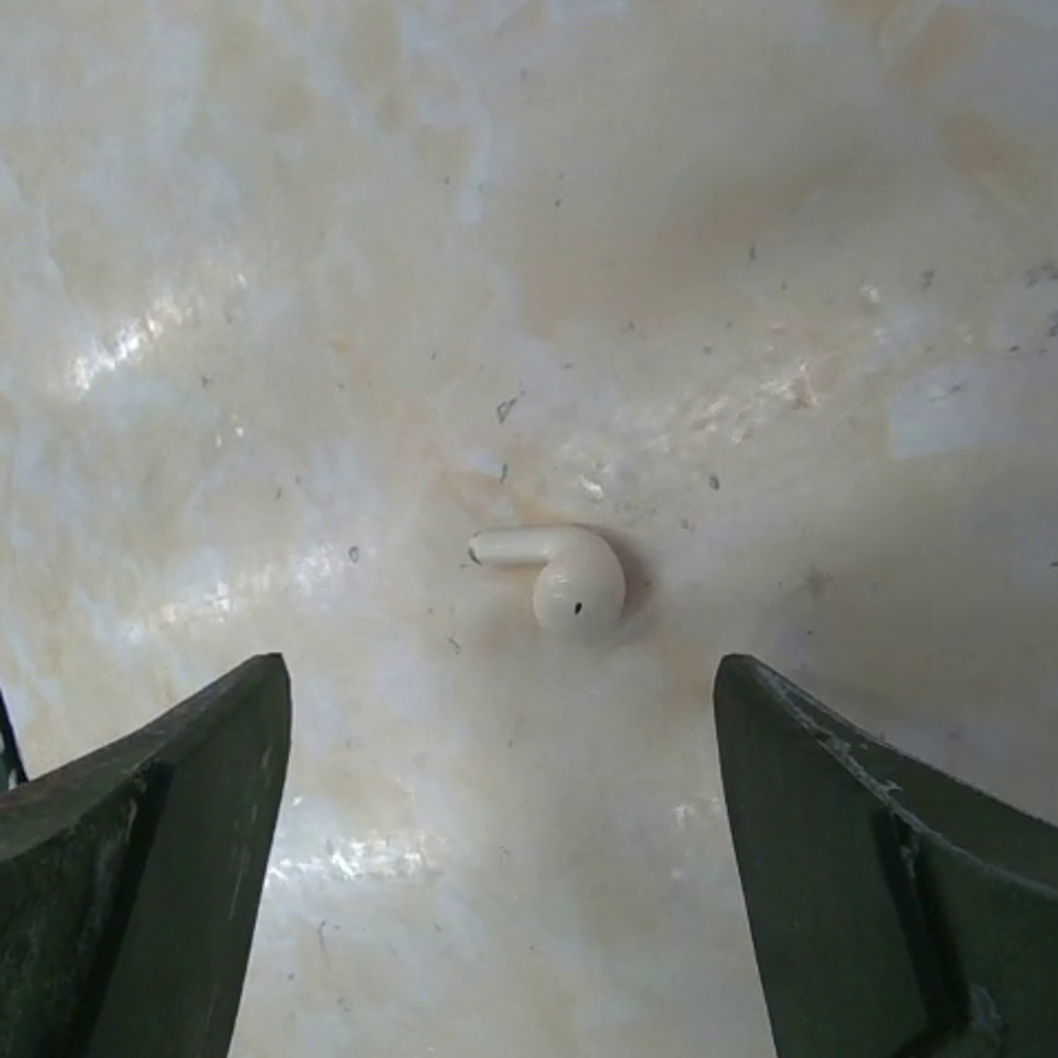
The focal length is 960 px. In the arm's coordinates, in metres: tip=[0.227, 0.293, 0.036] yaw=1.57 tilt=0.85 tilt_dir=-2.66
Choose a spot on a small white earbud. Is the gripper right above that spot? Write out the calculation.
Small white earbud: at (583, 578)
Where the gripper would land: (561, 637)
Gap right in the picture ≈ 0.004 m
Gap up in the picture ≈ 0.011 m
Picture right, in the arm's axes = (cos(yaw), sin(yaw)) = (cos(1.57), sin(1.57)) = (0.001, 1.000)
Picture up, in the arm's axes = (-sin(yaw), cos(yaw)) = (-1.000, 0.001)
Move = gap right × picture right + gap up × picture up = 0.004 × (0.001, 1.000) + 0.011 × (-1.000, 0.001) = (-0.011, 0.004) m
Goal = tip + move = (0.227, 0.293) + (-0.011, 0.004) = (0.216, 0.297) m
Length of the move = √((-0.011)² + 0.004²) = 0.012 m
Lined up (within 0.02 m)? 0.012 < 0.02, so yes
